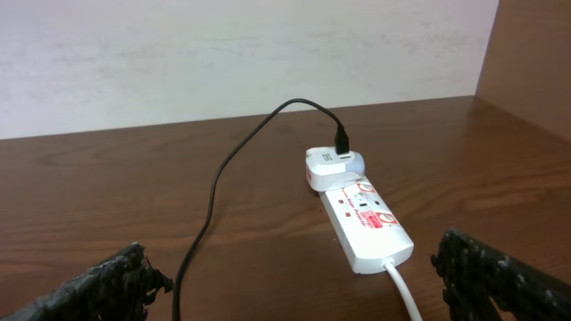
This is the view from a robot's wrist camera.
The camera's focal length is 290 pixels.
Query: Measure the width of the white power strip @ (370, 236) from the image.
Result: 6.6 cm
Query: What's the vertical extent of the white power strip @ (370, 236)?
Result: 2.8 cm
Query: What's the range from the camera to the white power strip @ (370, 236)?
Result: 28.8 cm
